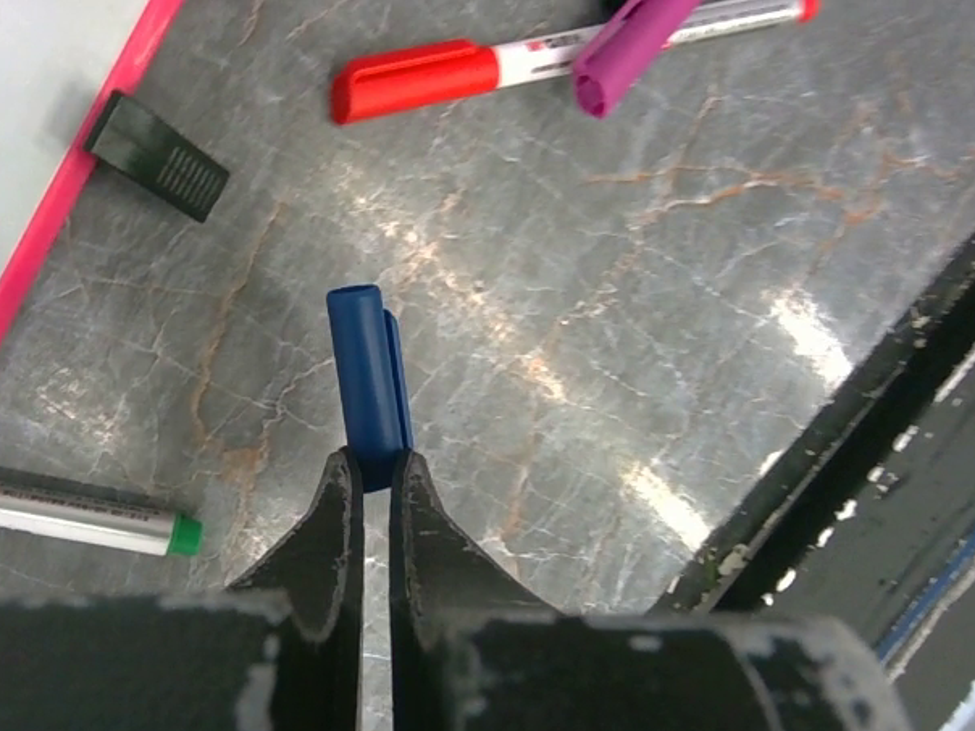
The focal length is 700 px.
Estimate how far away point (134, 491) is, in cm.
17.5
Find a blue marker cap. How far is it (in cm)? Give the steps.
Location: (367, 347)
Edges: (358, 285), (387, 488)
Size in the image = √((387 − 358)² + (488 − 285)²) = 205 px
True size ≈ 4.2 cm
Depth = focal length × true size / size in the image = 700 × 4.2 / 205 = 14.3 cm
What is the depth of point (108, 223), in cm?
16.2
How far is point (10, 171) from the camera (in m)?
0.129
